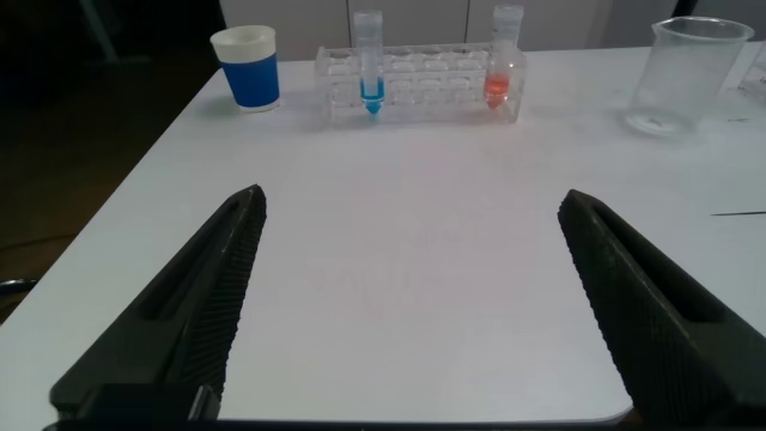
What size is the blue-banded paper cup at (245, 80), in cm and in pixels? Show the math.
True span ~ 10.5 cm
Opposite edges: (242, 27), (248, 110)
Span in pixels = sqrt((248 - 242)**2 + (110 - 27)**2) = 83 px
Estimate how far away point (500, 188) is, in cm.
36.8
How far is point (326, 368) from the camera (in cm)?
24.0
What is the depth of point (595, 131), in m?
0.44
